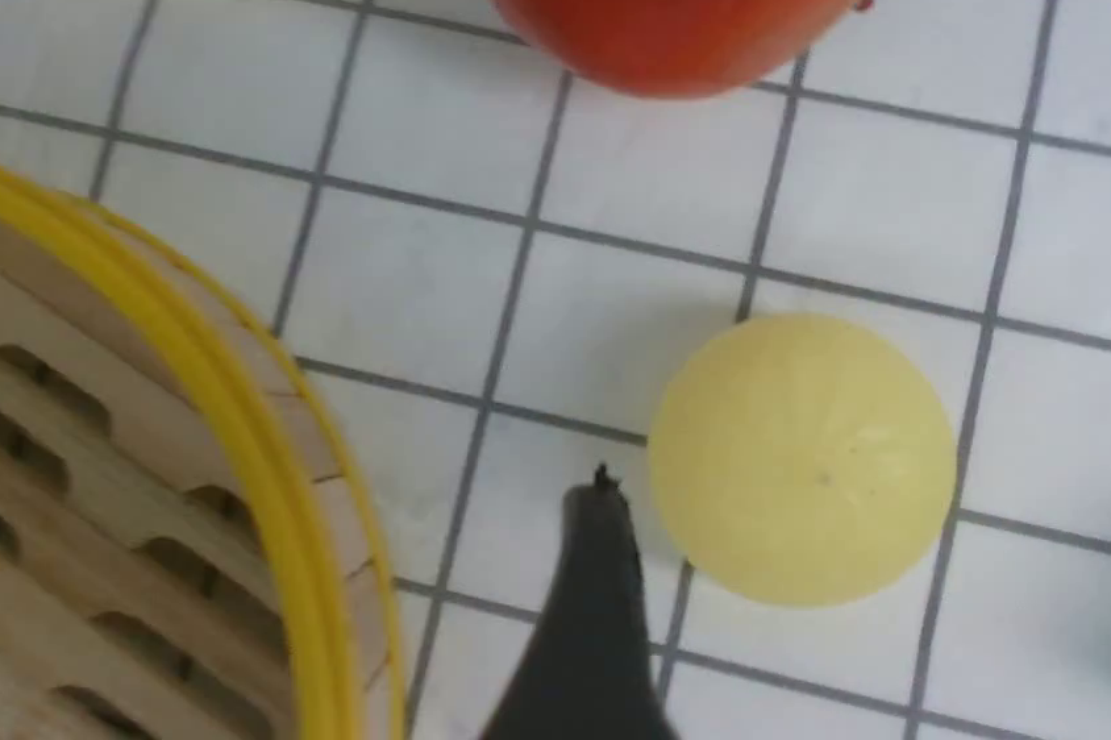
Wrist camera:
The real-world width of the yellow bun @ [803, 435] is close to 5.5 centimetres.
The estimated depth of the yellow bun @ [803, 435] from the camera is 21.2 centimetres.
